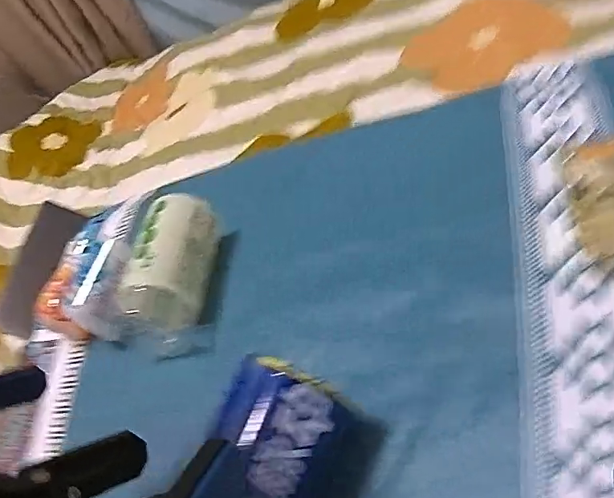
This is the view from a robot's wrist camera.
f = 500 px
So how far away from us is the surface at column 340, row 297 in this picture?
Options: 30.5cm | 18.2cm
30.5cm
quick check: the surface at column 541, row 391 or the surface at column 526, row 135 closer to cam?
Options: the surface at column 541, row 391 | the surface at column 526, row 135
the surface at column 541, row 391
Between the surface at column 506, row 127 and the surface at column 67, row 21, which is further from where the shot was taken?
Options: the surface at column 67, row 21 | the surface at column 506, row 127
the surface at column 67, row 21
depth from camera for the surface at column 230, row 91
Options: 61.4cm | 102.8cm | 172.1cm
102.8cm
Distance of the surface at column 90, row 135 relative to the surface at column 541, row 391?
Options: 65.7cm | 140.7cm | 644.8cm | 301.2cm
140.7cm
What's the distance to the surface at column 90, row 135 from the camera position?
Options: 226.3cm | 661.6cm | 132.3cm | 386.9cm
132.3cm
